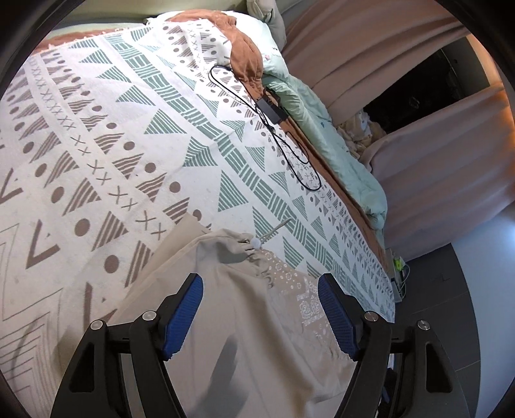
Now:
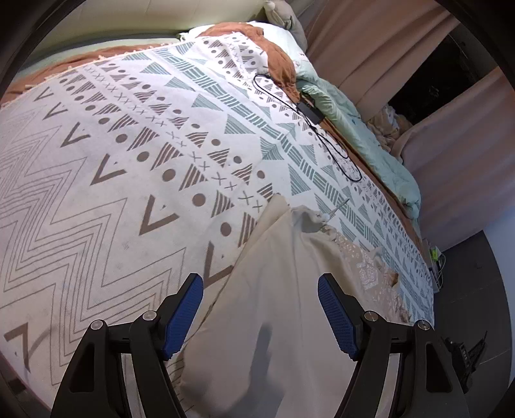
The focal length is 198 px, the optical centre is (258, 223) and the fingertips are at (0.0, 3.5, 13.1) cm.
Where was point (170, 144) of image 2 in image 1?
[69, 153]
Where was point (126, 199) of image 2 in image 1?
[18, 225]
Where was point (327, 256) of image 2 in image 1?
[250, 295]
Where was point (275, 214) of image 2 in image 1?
[179, 243]
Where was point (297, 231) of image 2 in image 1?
[211, 263]
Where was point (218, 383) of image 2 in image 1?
out of view
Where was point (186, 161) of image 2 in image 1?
[79, 175]
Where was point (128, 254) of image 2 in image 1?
[18, 290]
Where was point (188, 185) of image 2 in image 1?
[74, 207]
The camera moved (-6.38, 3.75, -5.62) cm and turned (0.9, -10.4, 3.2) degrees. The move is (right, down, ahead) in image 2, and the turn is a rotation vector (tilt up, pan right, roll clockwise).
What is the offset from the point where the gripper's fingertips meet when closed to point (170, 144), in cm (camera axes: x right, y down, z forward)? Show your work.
In image 1: (69, 153)
Lens distortion: too large to triangulate
Depth ≈ 21.0 cm
Right of the camera ≈ -10.8 cm
Down from the camera ≈ -9.6 cm
Offset = (right, down, depth) - fingertips = (-10.8, -9.6, 21.0) - (0.0, 3.5, 13.1) = (-10.8, -13.1, 7.9) cm
Would the fingertips close on that exact spot? no
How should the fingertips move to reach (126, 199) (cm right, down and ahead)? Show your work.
In image 1: (18, 225)
Lens distortion: too large to triangulate
Depth ≈ 15.9 cm
Right of the camera ≈ -12.8 cm
Down from the camera ≈ -2.3 cm
Offset = (right, down, depth) - fingertips = (-12.8, -2.3, 15.9) - (0.0, 3.5, 13.1) = (-12.8, -5.8, 2.8) cm
Would the fingertips close on that exact spot? no
